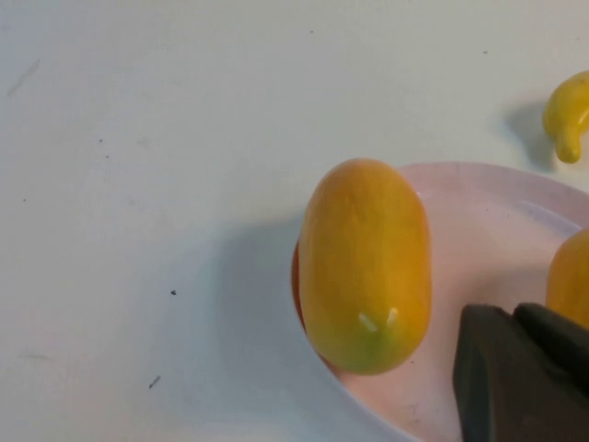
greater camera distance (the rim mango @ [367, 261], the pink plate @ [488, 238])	the pink plate
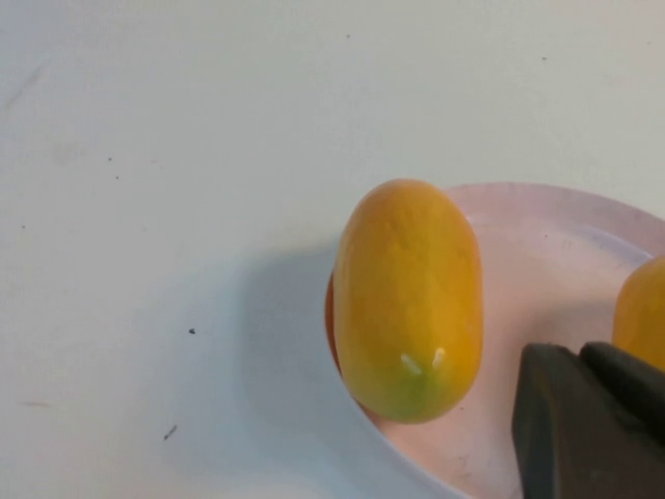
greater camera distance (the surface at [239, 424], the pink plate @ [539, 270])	the pink plate @ [539, 270]
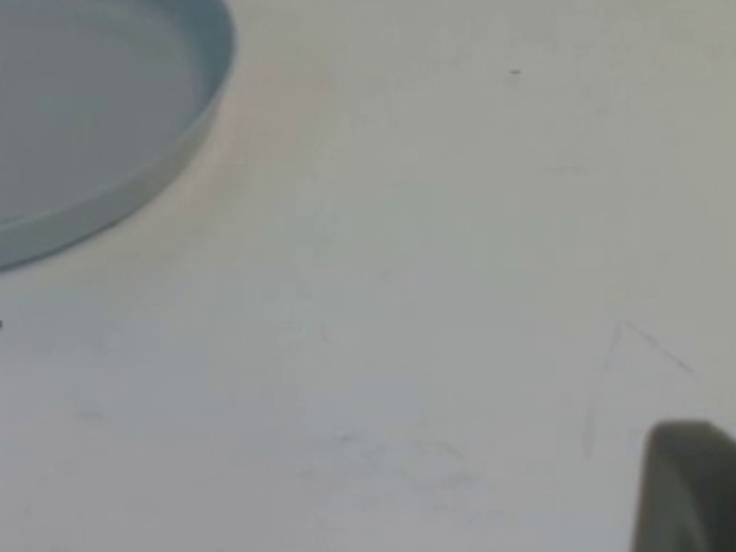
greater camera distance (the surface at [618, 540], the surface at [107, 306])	the surface at [107, 306]
